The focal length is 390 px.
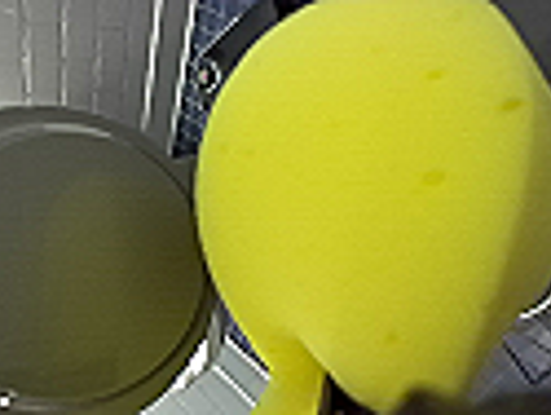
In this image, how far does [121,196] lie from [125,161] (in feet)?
0.053

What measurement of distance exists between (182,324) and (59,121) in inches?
3.75

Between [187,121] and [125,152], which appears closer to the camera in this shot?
[125,152]

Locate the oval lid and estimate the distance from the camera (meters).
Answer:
(59,253), 0.141 meters

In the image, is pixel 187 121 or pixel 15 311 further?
pixel 187 121

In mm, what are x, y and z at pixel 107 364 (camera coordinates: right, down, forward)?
(-62, 59, 147)

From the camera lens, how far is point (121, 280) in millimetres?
152

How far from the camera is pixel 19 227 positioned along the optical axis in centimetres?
13.5

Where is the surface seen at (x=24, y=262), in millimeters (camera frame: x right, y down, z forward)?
(-85, 19, 135)

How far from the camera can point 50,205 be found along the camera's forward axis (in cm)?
14.2

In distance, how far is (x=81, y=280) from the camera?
144mm

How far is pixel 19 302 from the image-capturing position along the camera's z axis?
0.436ft

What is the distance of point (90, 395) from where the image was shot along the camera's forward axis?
14.2 cm

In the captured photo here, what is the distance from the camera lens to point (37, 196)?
14.0 cm

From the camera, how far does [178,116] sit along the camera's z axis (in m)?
1.183

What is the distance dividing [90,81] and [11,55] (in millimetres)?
164

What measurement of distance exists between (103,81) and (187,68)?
0.228 metres

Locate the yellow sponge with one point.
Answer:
(390, 187)

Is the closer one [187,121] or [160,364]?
[160,364]
